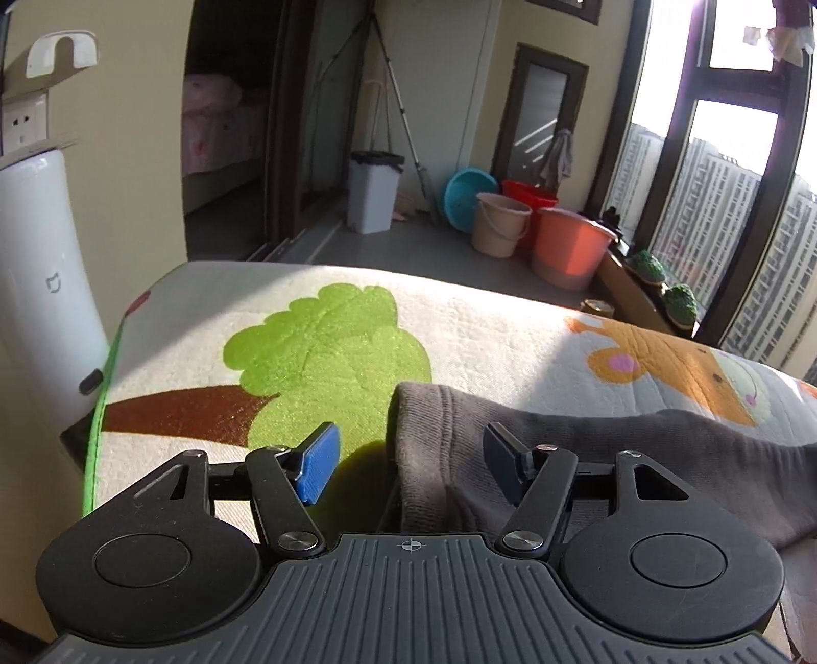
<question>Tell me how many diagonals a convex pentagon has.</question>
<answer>A convex pentagon has five diagonals.</answer>
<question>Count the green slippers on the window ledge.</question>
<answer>Two green slippers</answer>
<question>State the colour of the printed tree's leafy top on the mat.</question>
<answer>The leafy top of the printed tree is green.</answer>
<question>I'm curious how wide the bin seen at x=372, y=188 is.</question>
<answer>22.9 cm</answer>
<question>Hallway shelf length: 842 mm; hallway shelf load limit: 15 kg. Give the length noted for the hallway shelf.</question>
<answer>The hallway shelf is noted as 842 mm long.</answer>
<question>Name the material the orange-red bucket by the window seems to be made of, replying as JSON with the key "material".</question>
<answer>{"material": "plastic"}</answer>
